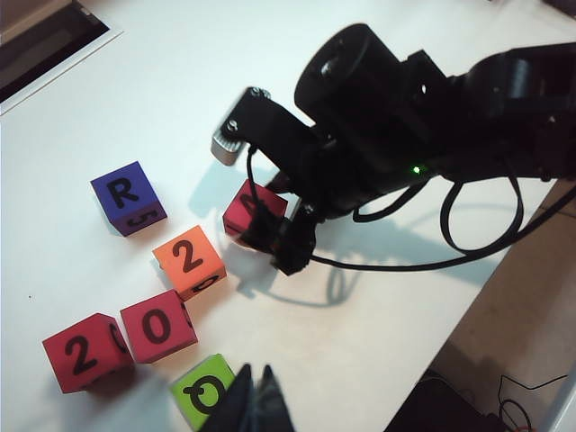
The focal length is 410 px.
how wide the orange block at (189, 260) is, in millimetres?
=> Just about 49 millimetres.
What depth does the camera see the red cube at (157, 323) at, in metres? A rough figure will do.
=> I'd estimate 0.37 metres.
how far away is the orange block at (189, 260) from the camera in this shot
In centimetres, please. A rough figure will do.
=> The depth is 40 centimetres.
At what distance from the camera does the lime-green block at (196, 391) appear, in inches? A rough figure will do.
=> Looks like 14 inches.
